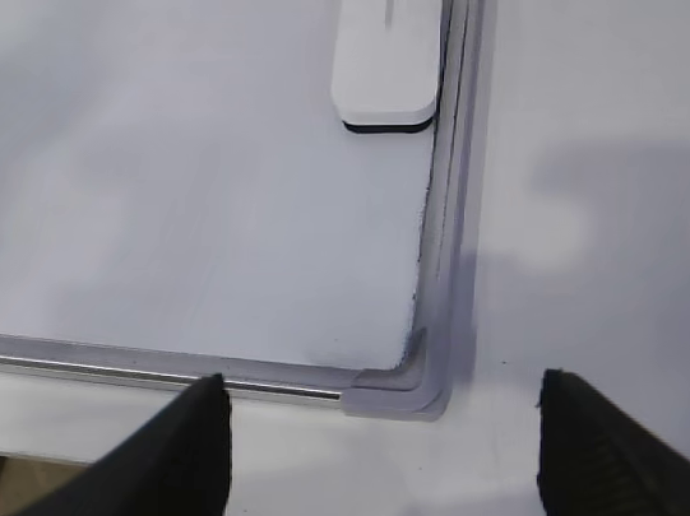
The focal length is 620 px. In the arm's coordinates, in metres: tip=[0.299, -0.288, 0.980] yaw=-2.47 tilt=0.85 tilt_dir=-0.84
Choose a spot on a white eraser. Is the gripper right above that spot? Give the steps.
White eraser: pixel (389, 38)
Where the gripper would land: (405, 500)
Error right in the image ≈ 0.000 m
Error up in the image ≈ 0.258 m
Image right, in the arm's axes = (cos(yaw), sin(yaw)) = (cos(-2.47), sin(-2.47)) = (-0.783, -0.622)
Image up, in the arm's axes = (-sin(yaw), cos(yaw)) = (0.622, -0.783)
Move = error right * image right + error up * image up = 0.000 * (-0.783, -0.622) + 0.258 * (0.622, -0.783) = (0.160, -0.202) m
Goal = tip + move = (0.299, -0.288) + (0.160, -0.202) = (0.459, -0.490) m
Length of the move = sqrt(0.160^2 + (-0.202)^2) = 0.258 m
Lined up (within 0.02 m)? 0.258 >= 0.02, so no
